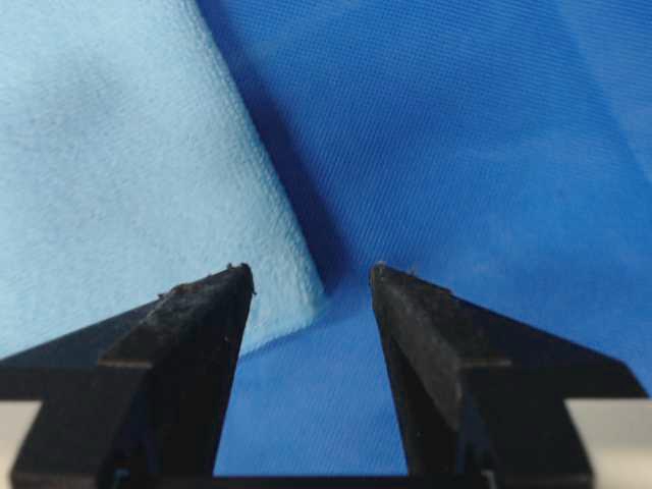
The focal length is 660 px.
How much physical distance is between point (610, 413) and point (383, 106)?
0.493 ft

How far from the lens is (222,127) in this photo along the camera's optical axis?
0.207 m

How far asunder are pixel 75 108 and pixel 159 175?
0.109 ft

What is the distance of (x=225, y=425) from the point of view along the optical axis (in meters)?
0.210

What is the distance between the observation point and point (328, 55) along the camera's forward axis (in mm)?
212

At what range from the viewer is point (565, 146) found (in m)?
0.212

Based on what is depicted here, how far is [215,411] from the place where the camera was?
124mm

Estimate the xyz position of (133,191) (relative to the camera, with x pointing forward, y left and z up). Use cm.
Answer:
(20.7, 5.9, 2.0)

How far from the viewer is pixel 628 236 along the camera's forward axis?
0.211 m

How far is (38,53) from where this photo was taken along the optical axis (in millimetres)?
206

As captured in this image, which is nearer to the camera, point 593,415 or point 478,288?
point 593,415

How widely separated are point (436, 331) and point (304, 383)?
0.113m

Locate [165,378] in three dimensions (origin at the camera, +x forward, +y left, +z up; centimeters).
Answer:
(9.3, 2.2, -1.7)

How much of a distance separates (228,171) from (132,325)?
0.356ft

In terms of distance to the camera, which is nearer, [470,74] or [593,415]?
[593,415]

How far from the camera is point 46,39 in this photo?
8.10 inches

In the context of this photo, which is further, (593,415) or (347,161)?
(347,161)

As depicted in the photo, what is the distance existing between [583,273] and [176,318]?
146mm

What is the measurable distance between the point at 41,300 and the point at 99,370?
136 mm

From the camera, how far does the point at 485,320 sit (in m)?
0.107

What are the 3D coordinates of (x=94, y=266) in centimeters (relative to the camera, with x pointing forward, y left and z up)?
(20.7, 7.1, -0.4)
